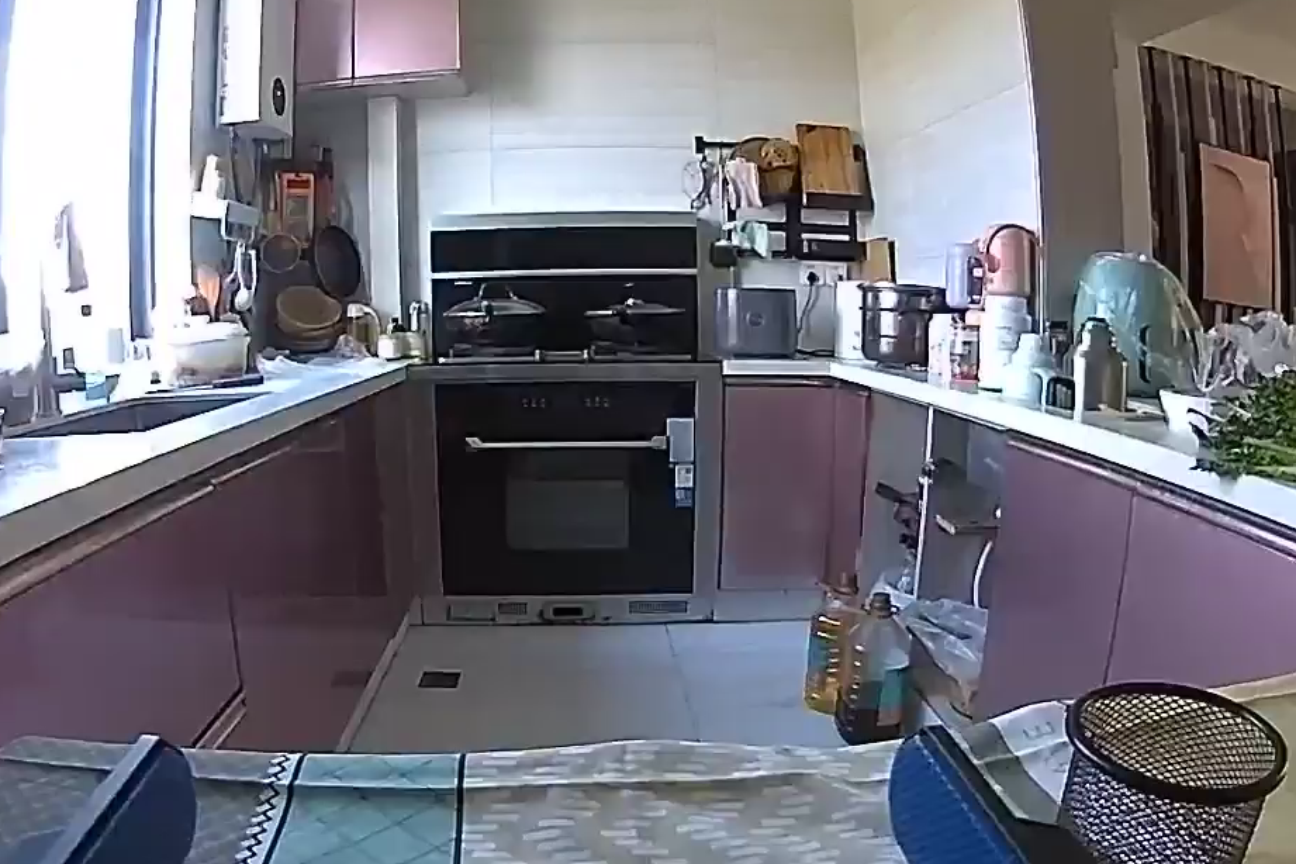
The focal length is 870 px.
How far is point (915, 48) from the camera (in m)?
2.248
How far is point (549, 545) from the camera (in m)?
2.598
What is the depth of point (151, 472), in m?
0.938
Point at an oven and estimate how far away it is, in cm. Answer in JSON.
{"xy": [576, 496], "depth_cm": 256.0}
